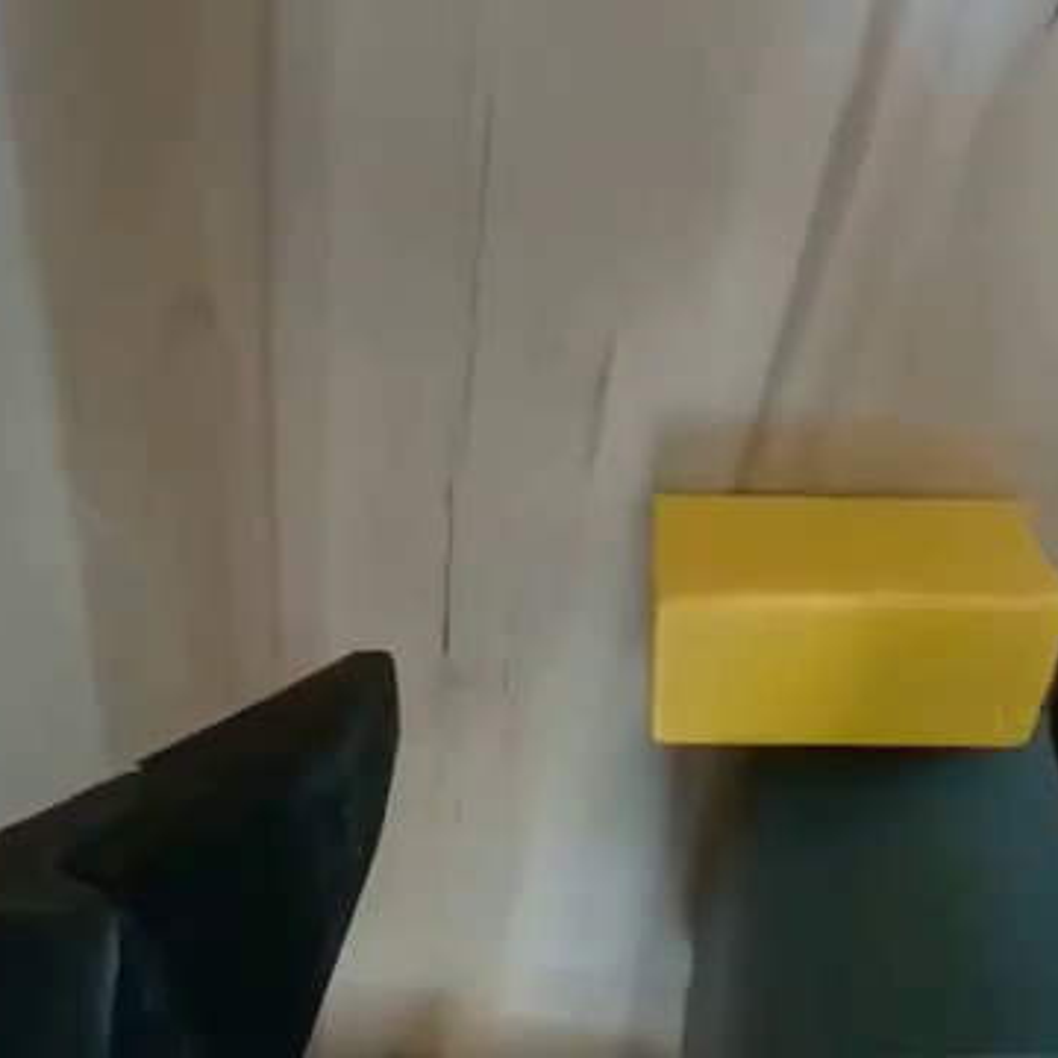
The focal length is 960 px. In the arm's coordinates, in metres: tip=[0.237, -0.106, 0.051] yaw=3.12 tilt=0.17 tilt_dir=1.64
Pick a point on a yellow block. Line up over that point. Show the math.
Yellow block: pixel (856, 621)
Going straight down, the gripper lands at: (695, 521)
Error right in the image ≈ 0.022 m
Error up in the image ≈ -0.009 m
Image right, in the arm's axes = (cos(yaw), sin(yaw)) = (cos(3.12), sin(3.12)) = (-1.000, 0.022)
Image up, in the arm's axes = (-sin(yaw), cos(yaw)) = (-0.022, -1.000)
Move = error right × image right + error up × image up = 0.022 × (-1.000, 0.022) + (-0.009) × (-0.022, -1.000) = (-0.022, 0.009) m
Goal = tip + move = (0.237, -0.106) + (-0.022, 0.009) = (0.215, -0.097) m
Distance to move = √((-0.022)² + 0.009²) = 0.024 m
Lined up before moving (within 0.02 m)? 0.024 ≥ 0.02, so no
